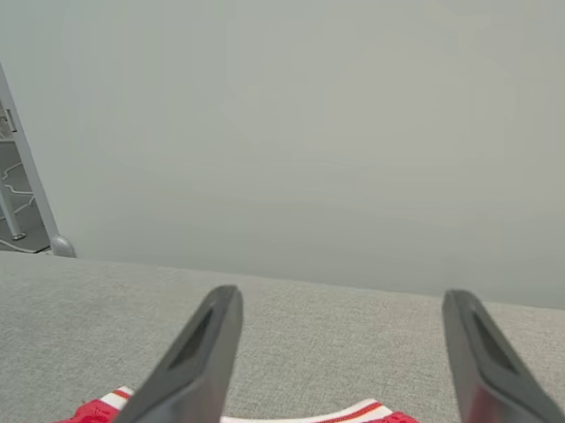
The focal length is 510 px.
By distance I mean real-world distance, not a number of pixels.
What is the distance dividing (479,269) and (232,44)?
1.271 feet

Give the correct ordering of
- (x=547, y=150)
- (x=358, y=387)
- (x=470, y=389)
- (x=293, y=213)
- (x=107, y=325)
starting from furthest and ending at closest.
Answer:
(x=293, y=213) > (x=547, y=150) > (x=107, y=325) > (x=358, y=387) > (x=470, y=389)

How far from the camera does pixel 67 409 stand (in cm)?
30.8

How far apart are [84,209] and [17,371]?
1.688 ft

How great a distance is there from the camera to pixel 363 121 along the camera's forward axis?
0.57 metres

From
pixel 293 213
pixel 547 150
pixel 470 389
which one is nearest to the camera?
pixel 470 389

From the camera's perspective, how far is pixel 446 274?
598mm

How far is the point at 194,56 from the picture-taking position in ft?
2.08

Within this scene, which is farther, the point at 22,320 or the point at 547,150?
the point at 547,150

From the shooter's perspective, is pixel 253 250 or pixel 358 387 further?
pixel 253 250

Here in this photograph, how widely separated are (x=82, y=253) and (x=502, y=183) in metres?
0.67

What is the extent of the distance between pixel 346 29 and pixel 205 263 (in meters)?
0.39

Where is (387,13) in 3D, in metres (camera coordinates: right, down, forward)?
(0.106, -0.198, 0.520)

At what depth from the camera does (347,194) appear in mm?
618

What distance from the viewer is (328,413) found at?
0.924ft

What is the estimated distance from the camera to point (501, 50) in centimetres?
48.6

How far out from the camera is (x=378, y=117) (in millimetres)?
564

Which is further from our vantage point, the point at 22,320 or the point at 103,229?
the point at 103,229

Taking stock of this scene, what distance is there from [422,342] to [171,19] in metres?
0.48

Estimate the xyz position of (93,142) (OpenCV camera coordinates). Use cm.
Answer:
(-27.0, -9.7, 76.4)

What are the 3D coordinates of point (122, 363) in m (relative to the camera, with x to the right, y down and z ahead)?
(-0.107, 0.103, 0.344)

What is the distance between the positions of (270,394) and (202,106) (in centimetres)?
43.9

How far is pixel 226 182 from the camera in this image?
689 mm
